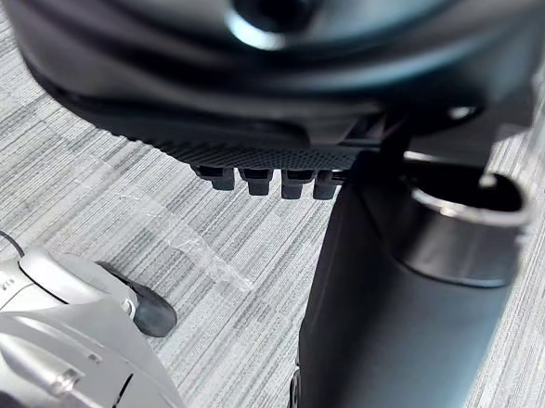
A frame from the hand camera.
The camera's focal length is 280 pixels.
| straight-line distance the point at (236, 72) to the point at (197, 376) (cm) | 62.2 |
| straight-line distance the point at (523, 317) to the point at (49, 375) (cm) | 119.6 |
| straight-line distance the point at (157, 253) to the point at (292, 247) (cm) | 29.2 |
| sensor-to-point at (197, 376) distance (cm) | 53.0 |
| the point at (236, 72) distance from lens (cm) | 4.4 |
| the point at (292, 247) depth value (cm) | 64.5 |
